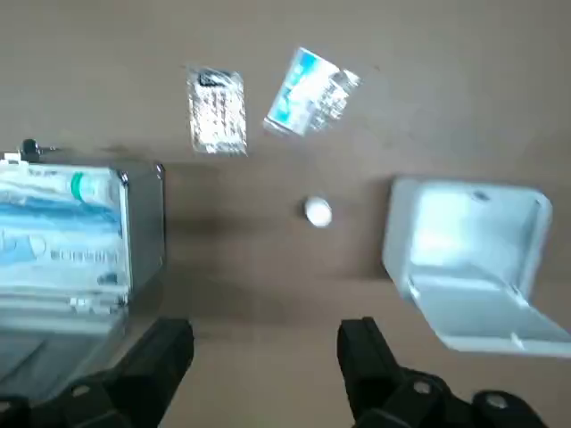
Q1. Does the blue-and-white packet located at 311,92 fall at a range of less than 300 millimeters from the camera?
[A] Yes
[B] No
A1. B

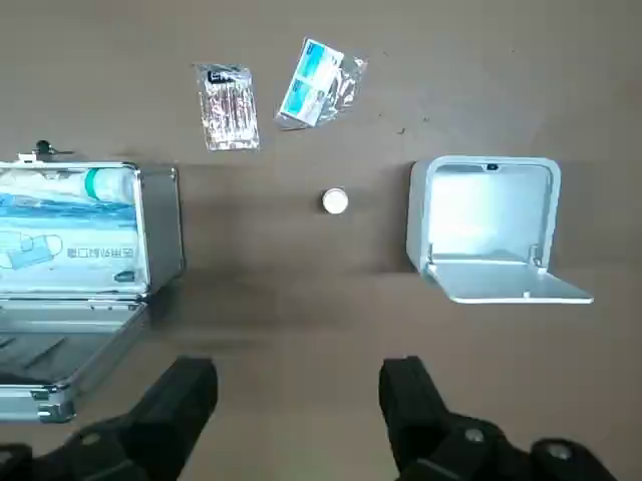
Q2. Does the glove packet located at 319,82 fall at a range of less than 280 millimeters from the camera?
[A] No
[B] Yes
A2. A

